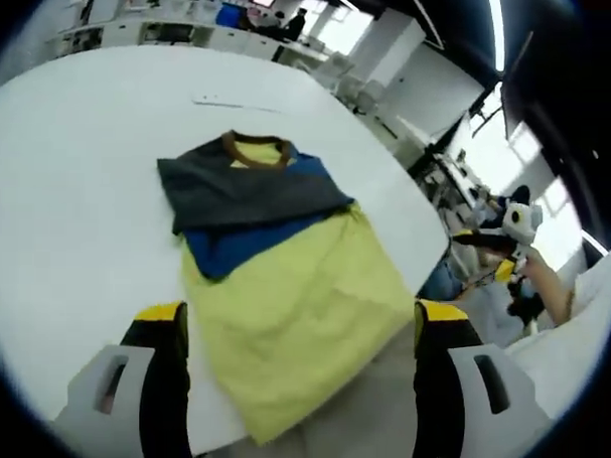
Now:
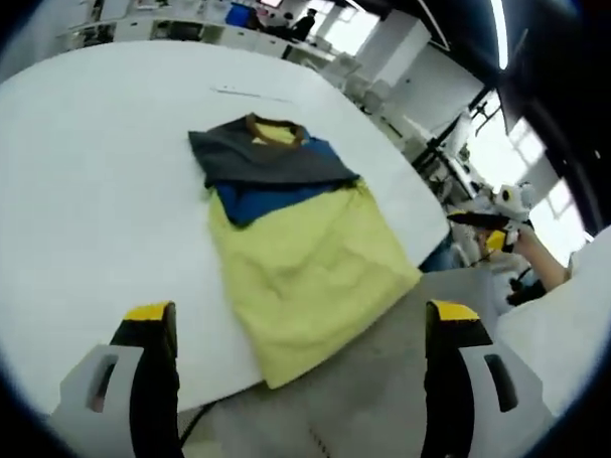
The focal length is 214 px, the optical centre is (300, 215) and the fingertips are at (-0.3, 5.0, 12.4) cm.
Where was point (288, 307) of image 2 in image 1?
[272, 368]
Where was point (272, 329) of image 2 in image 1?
[255, 393]
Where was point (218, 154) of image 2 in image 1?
[188, 191]
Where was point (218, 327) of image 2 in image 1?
[200, 389]
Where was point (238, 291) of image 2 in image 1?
[216, 356]
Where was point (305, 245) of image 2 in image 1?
[291, 293]
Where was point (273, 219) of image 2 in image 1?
[254, 266]
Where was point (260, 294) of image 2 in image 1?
[240, 357]
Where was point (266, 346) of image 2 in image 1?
[249, 409]
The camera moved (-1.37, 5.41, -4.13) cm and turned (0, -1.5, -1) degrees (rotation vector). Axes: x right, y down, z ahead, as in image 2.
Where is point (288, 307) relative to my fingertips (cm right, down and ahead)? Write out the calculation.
Same point in image 1: (272, 368)
Lens distortion: too large to triangulate
Estimated depth: about 22.2 cm
Right of the camera: about -1.3 cm
Down from the camera: about 10.2 cm
Offset = (right, down, depth) - fingertips = (-1.3, 10.2, 22.2) - (-0.3, 5.0, 12.4) = (-1.0, 5.2, 9.8) cm
Is that point where the fingertips would close? no
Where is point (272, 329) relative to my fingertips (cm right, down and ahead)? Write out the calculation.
Same point in image 1: (255, 393)
Lens distortion: too large to triangulate
Estimated depth: about 19.1 cm
Right of the camera: about -2.8 cm
Down from the camera: about 11.4 cm
Offset = (right, down, depth) - fingertips = (-2.8, 11.4, 19.1) - (-0.3, 5.0, 12.4) = (-2.5, 6.4, 6.7) cm
Is that point where the fingertips would close? no
